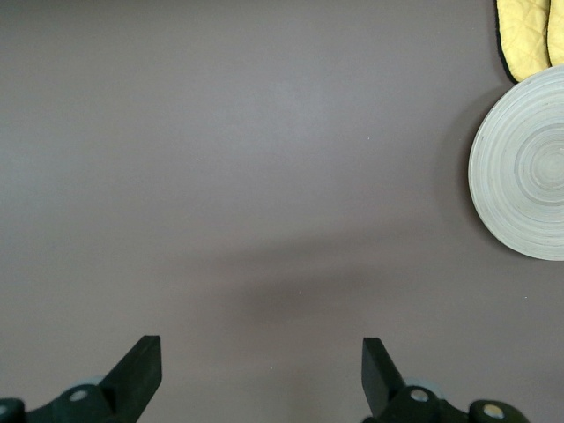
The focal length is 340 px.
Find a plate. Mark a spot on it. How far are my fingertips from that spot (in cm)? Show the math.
Where the fingertips would meet: pixel (263, 344), depth ≈ 16.4 cm
Plate: pixel (515, 167), depth ≈ 52.9 cm
Ahead = object depth - fingertip depth = 52.9 - 16.4 = 36.5 cm
Right of the fingertips ≈ 37.2 cm
Down from the fingertips ≈ -13.6 cm
Distance = sqrt(ahead^2 + right^2 + down^2) = sqrt(36.5^2 + 37.2^2 + (-13.6)^2) = 53.9 cm
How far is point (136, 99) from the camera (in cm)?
54.4
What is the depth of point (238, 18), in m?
0.523
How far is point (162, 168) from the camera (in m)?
0.558
